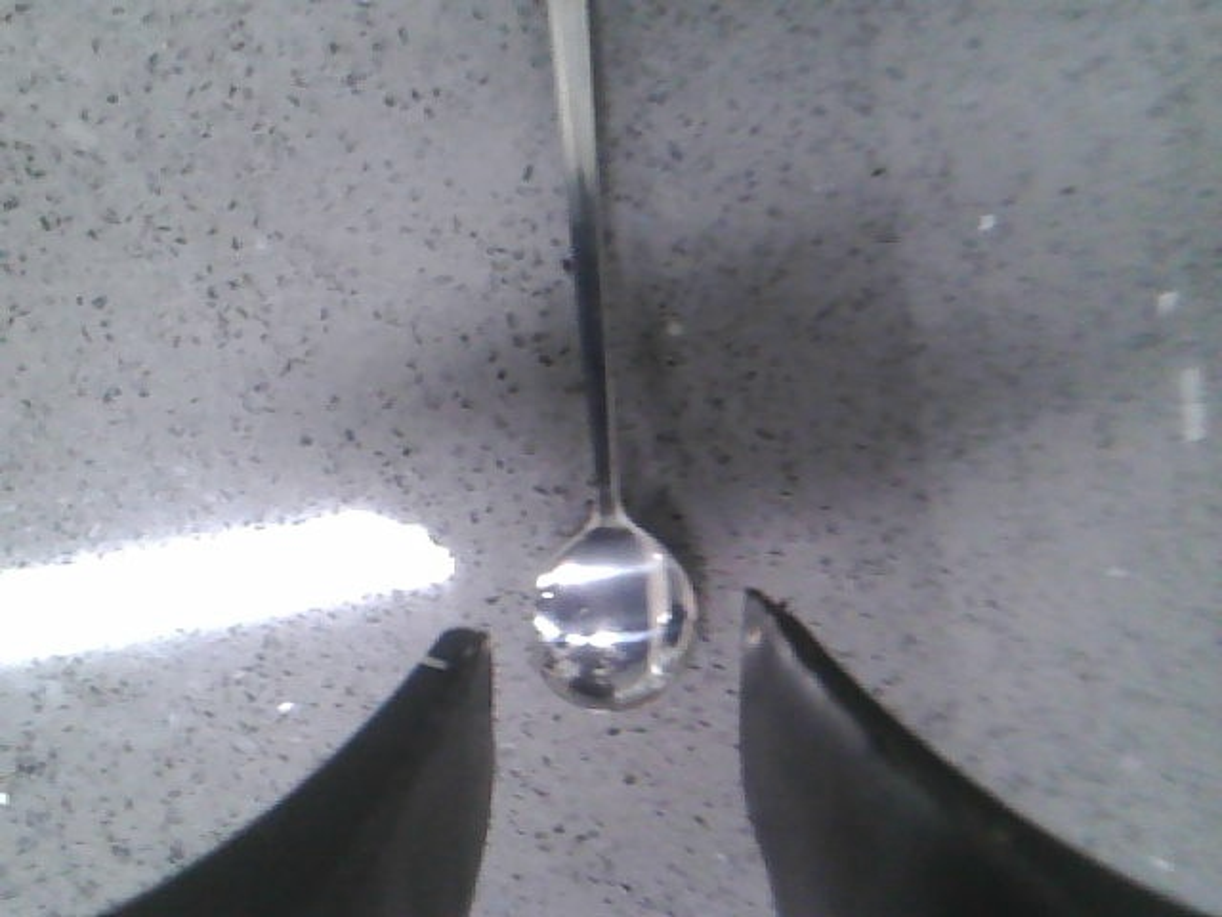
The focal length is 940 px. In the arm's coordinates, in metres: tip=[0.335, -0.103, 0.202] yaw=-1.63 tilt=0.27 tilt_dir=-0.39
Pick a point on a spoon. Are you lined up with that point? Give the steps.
Spoon: pixel (617, 600)
Where the gripper would land: (587, 537)
Offset right in the picture: about 0.007 m
Offset up in the picture: about -0.015 m
Picture right, in the arm's axes = (cos(yaw), sin(yaw)) = (cos(-1.63), sin(-1.63)) = (-0.059, -0.998)
Picture up, in the arm's axes = (-sin(yaw), cos(yaw)) = (0.998, -0.059)
Move = offset right * picture right + offset up * picture up = 0.007 * (-0.059, -0.998) + (-0.015) * (0.998, -0.059) = (-0.015, -0.006) m
Goal = tip + move = (0.335, -0.103) + (-0.015, -0.006) = (0.320, -0.109) m
Length of the move = sqrt((-0.015)^2 + (-0.006)^2) = 0.016 m
Lined up (within 0.02 m)? 0.016 < 0.02, so yes
